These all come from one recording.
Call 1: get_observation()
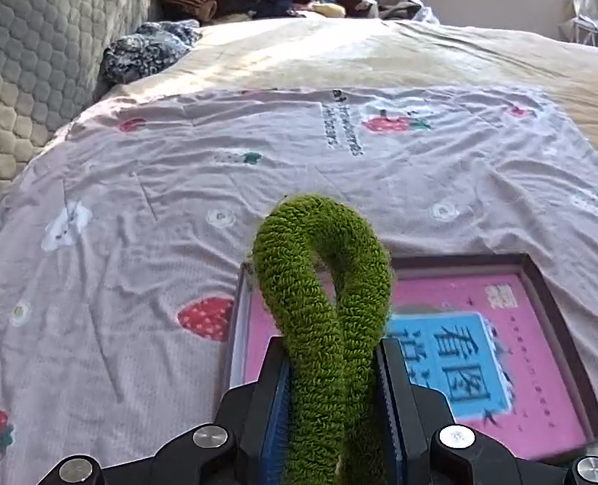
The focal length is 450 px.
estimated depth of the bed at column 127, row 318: 43.5 cm
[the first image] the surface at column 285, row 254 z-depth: 11.9 cm
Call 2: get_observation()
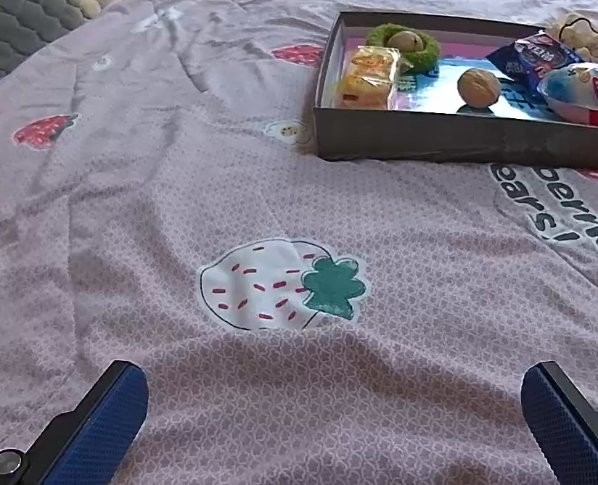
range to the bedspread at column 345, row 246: 21.6 cm
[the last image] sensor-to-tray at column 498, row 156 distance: 27.0 cm
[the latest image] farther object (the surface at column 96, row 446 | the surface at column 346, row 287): the surface at column 346, row 287
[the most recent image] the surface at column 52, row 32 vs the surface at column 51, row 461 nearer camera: the surface at column 51, row 461
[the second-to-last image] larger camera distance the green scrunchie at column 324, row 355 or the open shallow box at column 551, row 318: the open shallow box
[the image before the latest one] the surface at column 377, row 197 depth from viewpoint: 56.0 cm
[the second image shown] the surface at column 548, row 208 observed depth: 23.1 cm
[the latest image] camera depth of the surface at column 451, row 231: 21.9 cm
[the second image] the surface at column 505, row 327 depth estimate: 16.9 cm
